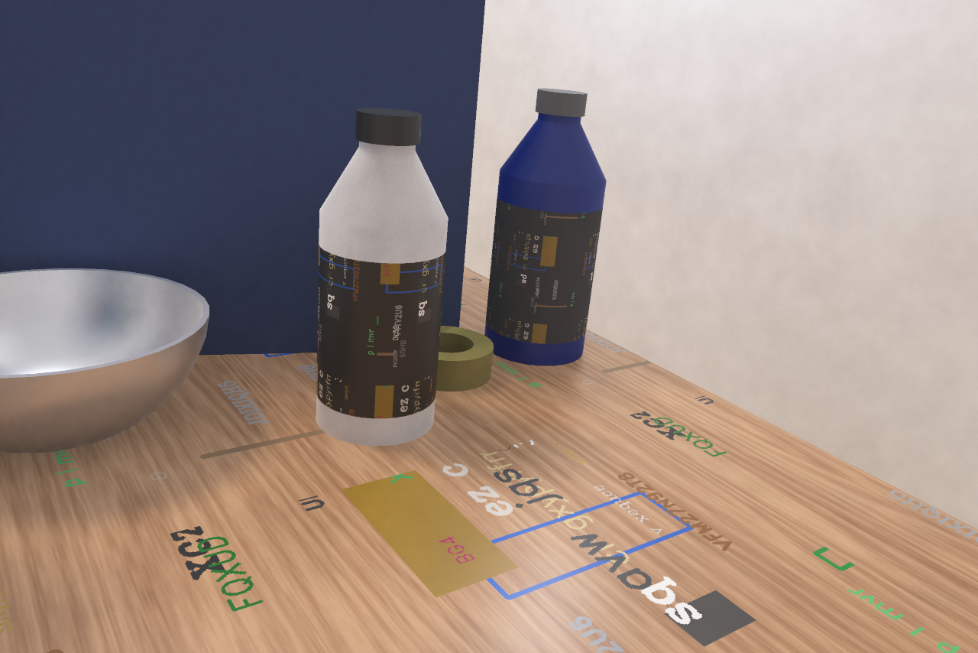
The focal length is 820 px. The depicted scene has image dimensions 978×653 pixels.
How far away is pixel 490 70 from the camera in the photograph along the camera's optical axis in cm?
103.9

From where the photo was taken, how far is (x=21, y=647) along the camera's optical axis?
0.853 ft

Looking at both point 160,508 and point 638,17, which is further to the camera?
point 638,17

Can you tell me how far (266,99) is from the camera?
0.444m

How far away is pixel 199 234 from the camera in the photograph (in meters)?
0.460

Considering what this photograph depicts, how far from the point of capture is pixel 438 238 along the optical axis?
0.382m

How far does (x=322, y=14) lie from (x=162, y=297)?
0.174m

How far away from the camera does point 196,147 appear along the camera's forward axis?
0.443 meters

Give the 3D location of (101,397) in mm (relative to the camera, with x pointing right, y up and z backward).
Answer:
(-160, -29, -337)

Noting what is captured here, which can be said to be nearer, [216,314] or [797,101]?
[216,314]

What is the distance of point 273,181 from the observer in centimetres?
46.0

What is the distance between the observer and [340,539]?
328 mm

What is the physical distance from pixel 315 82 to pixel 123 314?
16.4 centimetres

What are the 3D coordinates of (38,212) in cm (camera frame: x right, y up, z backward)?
(-23.9, 6.1, -43.4)

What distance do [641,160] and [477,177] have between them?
1.003 ft

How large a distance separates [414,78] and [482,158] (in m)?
0.625

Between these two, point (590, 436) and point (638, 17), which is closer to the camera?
point (590, 436)

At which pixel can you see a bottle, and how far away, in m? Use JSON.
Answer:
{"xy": [380, 288], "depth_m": 0.373}
